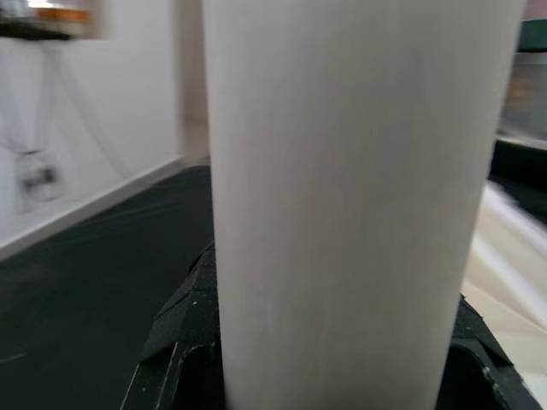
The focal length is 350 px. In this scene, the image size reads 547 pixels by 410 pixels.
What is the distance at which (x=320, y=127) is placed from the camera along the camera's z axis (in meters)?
0.046

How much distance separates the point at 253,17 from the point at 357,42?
0.045 feet

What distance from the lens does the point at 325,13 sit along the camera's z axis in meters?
0.042

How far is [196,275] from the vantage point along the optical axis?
76 mm

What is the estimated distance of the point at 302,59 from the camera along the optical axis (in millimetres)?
43

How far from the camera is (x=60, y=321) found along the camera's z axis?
28.3 cm

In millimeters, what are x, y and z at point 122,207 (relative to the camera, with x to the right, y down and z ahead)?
(-199, 9, 449)

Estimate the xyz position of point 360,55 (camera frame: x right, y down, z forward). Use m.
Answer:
(0.010, -0.018, 0.042)

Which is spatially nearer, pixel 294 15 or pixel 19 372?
pixel 294 15

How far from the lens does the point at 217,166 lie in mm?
56

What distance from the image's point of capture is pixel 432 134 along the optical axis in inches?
1.80

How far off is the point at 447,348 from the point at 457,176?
0.105 ft

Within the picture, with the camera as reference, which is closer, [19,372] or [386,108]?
[386,108]

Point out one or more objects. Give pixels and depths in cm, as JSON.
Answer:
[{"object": "leg", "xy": [359, 205], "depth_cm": 4.9}]

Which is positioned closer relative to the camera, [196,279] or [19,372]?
[196,279]

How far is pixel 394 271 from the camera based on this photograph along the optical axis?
5.2 centimetres
